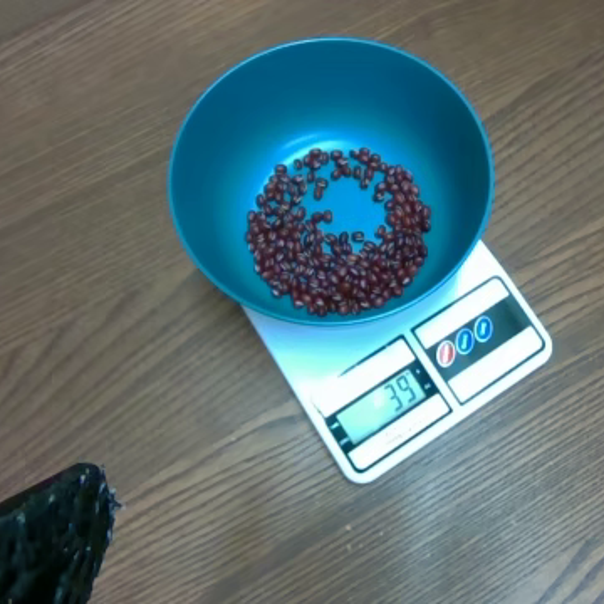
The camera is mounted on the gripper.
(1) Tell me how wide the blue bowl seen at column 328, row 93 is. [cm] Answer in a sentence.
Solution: The span of the blue bowl seen at column 328, row 93 from edge to edge is 16.6 centimetres.
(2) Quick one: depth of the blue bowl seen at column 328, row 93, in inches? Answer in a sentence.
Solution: Seen from the camera, the blue bowl seen at column 328, row 93 lies at a depth of 13.0 inches.
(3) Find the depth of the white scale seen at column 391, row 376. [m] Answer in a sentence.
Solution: The estimated depth of the white scale seen at column 391, row 376 from the camera is 0.330 metres.
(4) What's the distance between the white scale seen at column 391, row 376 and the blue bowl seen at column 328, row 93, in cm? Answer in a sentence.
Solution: Measured in 3D, the distance from the white scale seen at column 391, row 376 to the blue bowl seen at column 328, row 93 is 17.6 centimetres.
